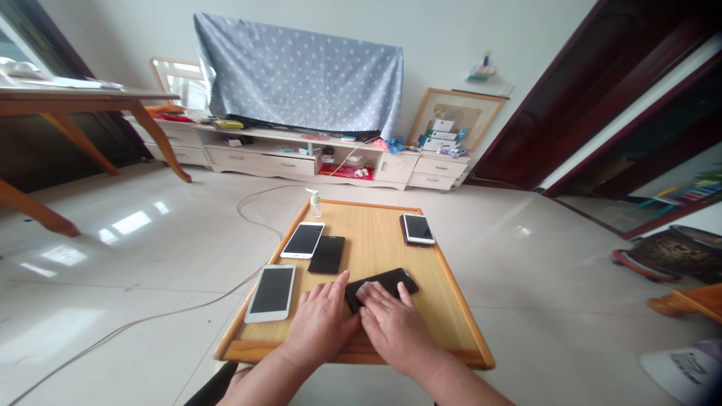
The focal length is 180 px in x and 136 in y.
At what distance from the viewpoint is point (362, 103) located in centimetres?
141.6

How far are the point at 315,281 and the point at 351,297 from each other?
88mm

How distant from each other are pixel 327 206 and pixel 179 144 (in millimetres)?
1991

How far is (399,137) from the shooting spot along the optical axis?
160.7cm

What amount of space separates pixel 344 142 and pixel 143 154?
2.412m

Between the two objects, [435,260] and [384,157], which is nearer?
[435,260]

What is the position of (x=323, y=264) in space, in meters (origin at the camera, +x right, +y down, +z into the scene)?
(-0.091, 0.175, 0.420)

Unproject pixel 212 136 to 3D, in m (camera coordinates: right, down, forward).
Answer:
(-1.295, -0.822, 1.551)

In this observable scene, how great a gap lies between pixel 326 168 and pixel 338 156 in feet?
0.694

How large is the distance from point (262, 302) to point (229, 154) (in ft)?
6.249

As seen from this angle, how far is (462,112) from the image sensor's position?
1593 mm

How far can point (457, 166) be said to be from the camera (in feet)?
5.506

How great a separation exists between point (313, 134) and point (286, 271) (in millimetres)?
1684

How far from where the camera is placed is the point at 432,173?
1.742 meters

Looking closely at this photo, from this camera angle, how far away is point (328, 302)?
0.289 metres

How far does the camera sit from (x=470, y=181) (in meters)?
2.148

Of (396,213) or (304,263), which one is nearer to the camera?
(304,263)

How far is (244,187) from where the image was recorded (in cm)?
183.9

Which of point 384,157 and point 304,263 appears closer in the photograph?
point 304,263

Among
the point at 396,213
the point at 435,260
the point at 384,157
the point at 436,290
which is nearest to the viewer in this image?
the point at 436,290

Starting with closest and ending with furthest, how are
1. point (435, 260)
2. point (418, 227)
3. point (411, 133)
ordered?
point (435, 260)
point (418, 227)
point (411, 133)

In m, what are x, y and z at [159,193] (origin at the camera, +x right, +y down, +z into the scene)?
(-2.106, -0.197, 1.870)

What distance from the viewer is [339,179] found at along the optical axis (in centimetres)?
177.7
